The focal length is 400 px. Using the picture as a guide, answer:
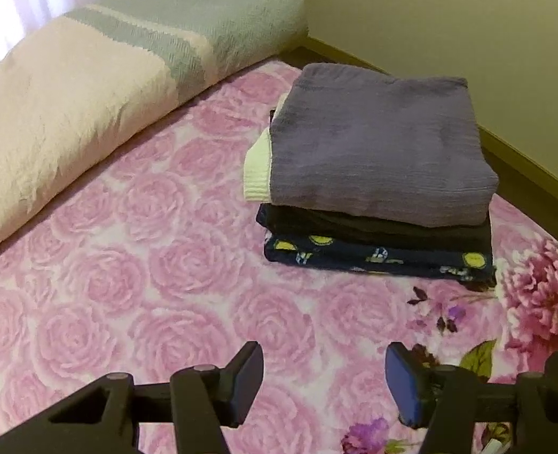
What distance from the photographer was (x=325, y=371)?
1.453 feet

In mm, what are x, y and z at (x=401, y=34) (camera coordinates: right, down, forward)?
(482, -814, 1464)

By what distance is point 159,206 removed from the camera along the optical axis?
1.995ft

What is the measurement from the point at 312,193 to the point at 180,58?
45.8 cm

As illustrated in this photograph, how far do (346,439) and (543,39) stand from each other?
52.50 inches

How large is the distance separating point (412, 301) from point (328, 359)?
13.3 centimetres

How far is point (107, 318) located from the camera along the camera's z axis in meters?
0.50

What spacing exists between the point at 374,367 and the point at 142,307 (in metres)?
0.31

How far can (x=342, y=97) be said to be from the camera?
1.640 feet

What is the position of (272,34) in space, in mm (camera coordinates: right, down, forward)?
(-24, -420, 798)

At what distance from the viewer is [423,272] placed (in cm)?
48.7

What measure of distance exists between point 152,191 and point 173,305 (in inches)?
8.40

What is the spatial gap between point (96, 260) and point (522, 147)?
150.3 centimetres

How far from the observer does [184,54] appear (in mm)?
704

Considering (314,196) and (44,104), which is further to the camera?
(44,104)

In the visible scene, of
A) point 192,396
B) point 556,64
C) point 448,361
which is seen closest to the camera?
point 192,396

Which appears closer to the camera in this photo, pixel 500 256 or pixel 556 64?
pixel 500 256

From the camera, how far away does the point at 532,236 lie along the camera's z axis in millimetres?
523

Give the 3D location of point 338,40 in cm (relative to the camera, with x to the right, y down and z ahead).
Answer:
(26.4, -90.5, 176.2)

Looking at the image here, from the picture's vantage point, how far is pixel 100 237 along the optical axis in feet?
1.92

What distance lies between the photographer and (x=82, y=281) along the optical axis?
0.54 meters

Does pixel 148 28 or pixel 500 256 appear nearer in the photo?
pixel 500 256

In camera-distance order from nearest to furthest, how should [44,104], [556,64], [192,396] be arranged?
[192,396] → [44,104] → [556,64]
